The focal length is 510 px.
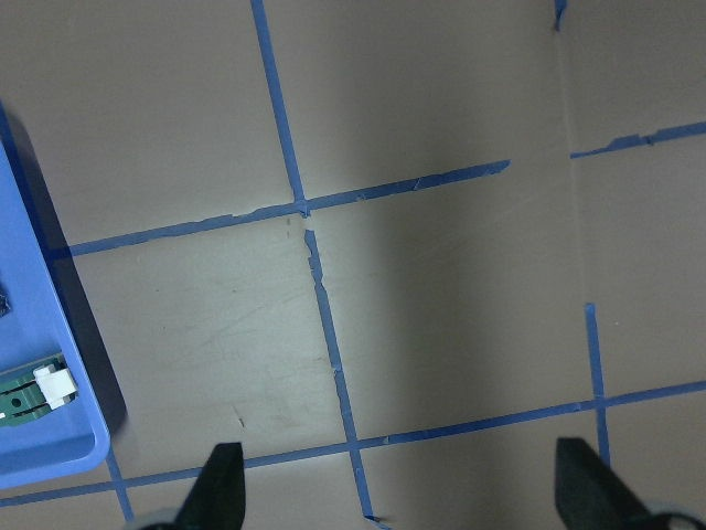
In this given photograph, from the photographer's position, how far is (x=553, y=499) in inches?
20.12

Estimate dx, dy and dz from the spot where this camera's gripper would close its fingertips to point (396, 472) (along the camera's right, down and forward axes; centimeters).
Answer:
(2.8, 14.5, 34.6)

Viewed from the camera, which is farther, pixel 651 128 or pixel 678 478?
pixel 678 478

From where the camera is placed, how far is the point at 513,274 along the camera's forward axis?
0.46 meters

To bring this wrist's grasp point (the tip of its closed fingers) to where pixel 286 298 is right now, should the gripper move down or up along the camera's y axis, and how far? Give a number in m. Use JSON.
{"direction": "up", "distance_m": 0.028}

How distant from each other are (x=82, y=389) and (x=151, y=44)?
11.96 inches

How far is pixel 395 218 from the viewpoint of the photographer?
1.485 ft

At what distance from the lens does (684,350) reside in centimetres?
47.6

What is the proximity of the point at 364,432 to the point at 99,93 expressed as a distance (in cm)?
38.7

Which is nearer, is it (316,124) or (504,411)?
(316,124)

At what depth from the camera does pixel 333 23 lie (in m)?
0.42

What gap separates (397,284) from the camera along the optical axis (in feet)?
1.53

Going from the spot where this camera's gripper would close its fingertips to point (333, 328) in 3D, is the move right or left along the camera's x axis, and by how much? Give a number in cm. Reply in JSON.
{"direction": "left", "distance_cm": 3.3}

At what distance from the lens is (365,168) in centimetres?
44.4

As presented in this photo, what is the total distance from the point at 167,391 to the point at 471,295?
11.90 inches

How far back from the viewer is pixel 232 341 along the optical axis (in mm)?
479

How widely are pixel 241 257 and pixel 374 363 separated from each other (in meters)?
0.16

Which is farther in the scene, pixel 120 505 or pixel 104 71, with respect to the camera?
pixel 120 505

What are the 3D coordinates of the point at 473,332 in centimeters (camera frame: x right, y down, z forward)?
(10.9, 6.1, 47.4)

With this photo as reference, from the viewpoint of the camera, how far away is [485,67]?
425 mm

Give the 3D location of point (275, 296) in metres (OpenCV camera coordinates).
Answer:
(-0.074, 0.027, 0.469)

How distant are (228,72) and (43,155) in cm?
17.9

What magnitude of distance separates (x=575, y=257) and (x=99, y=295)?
0.43 m

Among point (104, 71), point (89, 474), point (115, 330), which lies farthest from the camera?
point (89, 474)

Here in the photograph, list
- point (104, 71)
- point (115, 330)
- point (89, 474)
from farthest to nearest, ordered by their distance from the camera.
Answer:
point (89, 474)
point (115, 330)
point (104, 71)

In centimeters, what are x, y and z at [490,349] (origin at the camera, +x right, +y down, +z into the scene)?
(12.5, 7.7, 47.8)

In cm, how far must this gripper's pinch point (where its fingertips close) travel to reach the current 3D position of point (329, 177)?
31.8
